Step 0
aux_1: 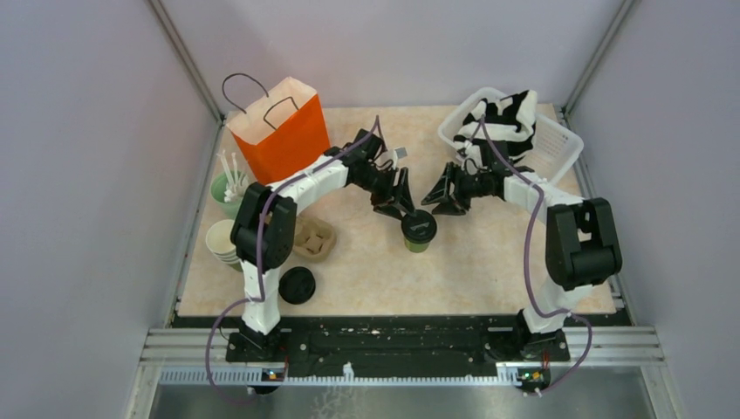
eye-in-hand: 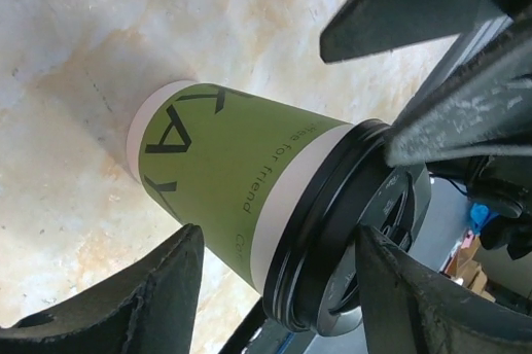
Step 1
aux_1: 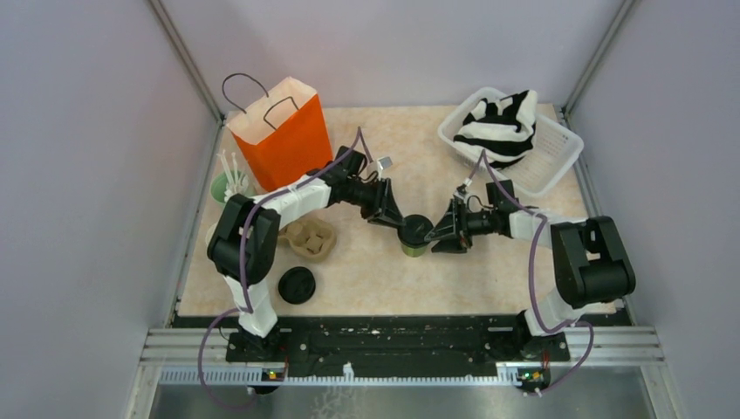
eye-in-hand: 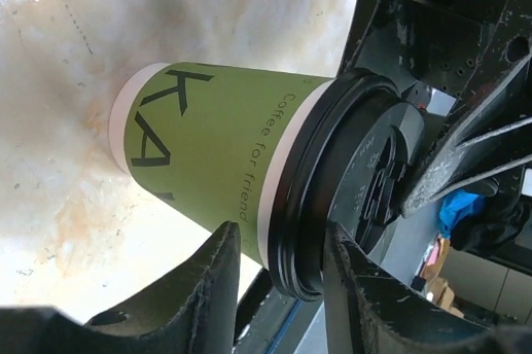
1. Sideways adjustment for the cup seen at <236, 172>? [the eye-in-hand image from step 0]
Around 1.5 cm left.
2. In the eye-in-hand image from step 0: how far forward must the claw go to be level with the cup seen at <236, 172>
Approx. 2.4 cm.
